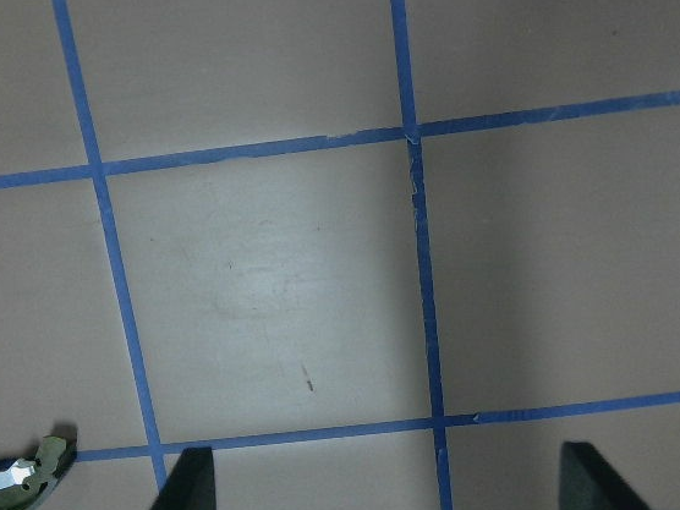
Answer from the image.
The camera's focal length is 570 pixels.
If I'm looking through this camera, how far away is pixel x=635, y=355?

around 0.460m

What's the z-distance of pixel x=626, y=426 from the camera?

around 0.474m

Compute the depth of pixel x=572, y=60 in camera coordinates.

around 0.408m

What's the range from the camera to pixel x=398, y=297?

around 0.452m

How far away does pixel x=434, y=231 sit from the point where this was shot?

around 0.439m

